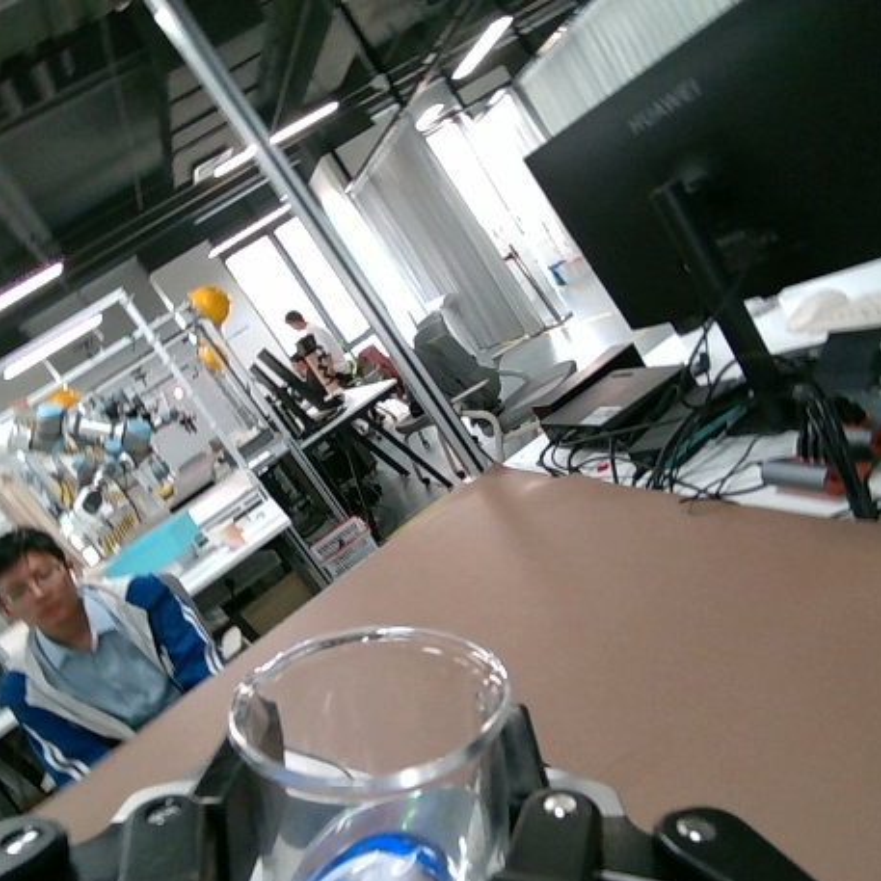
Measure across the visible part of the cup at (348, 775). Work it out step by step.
Actual size ≈ 4.4 cm
Endpoints: (257, 775), (506, 775)
Size in pixels = 506 - 257 = 249 px
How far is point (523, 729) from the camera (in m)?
0.144
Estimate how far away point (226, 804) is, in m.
0.121
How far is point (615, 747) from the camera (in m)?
0.592
